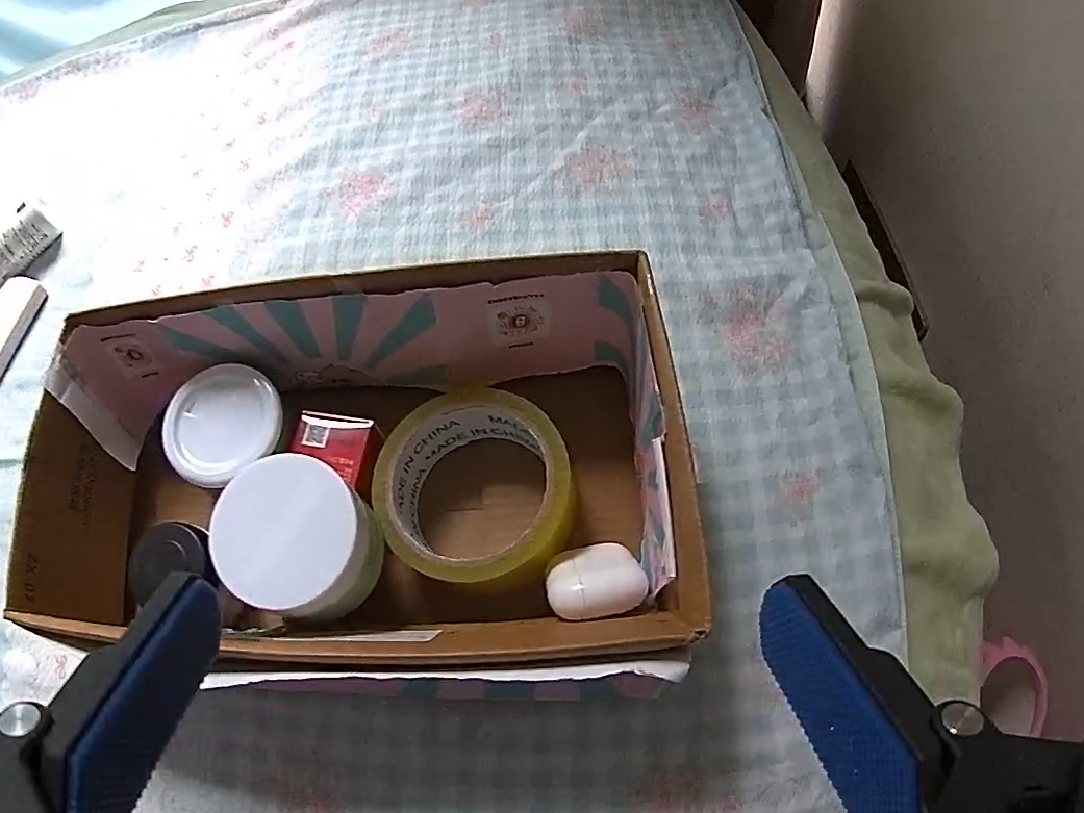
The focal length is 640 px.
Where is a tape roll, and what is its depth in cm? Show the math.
Position in the image: (447, 423)
Edge pixels: (377, 463), (575, 511)
Apparent size = √((575 - 377)² + (511 - 463)²) = 204 px
True size ≈ 9.8 cm
Depth = focal length × true size / apparent size = 640 × 9.8 / 204 = 30.7 cm
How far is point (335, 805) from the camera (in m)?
0.264
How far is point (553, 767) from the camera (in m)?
0.265
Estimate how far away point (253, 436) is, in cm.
30.8
